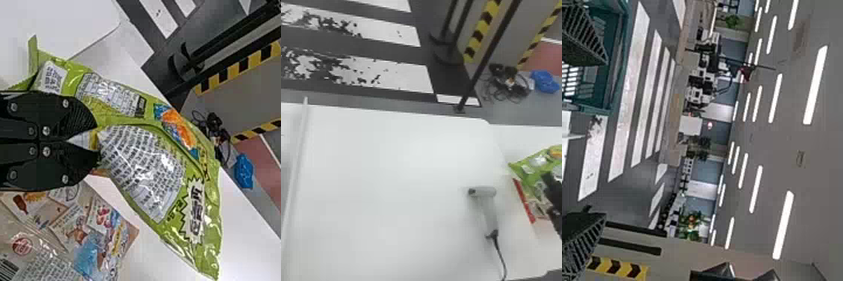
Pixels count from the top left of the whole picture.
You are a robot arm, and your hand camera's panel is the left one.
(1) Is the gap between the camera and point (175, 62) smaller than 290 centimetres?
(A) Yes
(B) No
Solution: A
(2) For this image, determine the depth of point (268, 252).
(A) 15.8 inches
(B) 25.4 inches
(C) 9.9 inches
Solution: B
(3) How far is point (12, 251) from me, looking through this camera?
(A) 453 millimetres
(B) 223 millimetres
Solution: B
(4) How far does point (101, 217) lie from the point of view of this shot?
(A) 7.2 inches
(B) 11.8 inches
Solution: B
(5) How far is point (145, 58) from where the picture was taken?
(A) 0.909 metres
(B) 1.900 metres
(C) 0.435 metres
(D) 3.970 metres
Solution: B
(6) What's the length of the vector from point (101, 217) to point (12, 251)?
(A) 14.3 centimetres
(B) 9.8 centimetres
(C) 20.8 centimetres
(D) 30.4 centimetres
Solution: B
